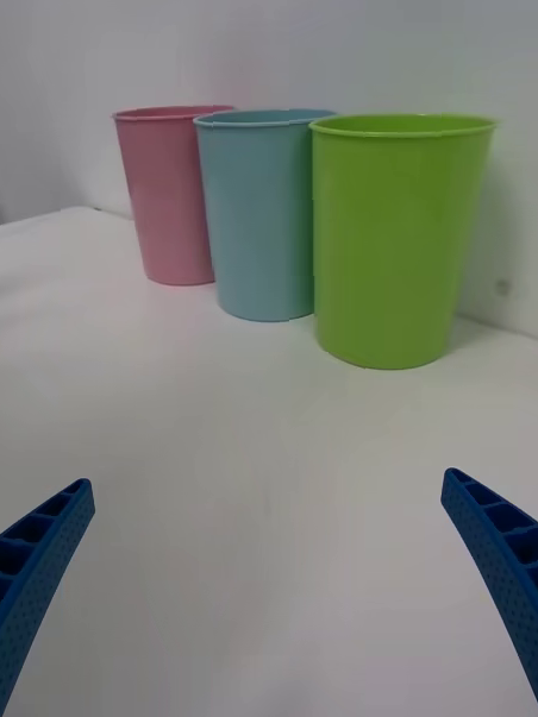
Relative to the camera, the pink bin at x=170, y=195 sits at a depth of 606 mm.
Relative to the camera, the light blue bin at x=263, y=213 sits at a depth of 504 mm.
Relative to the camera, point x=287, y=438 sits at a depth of 397 mm.
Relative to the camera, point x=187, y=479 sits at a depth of 360 mm.
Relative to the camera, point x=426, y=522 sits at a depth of 321 mm.
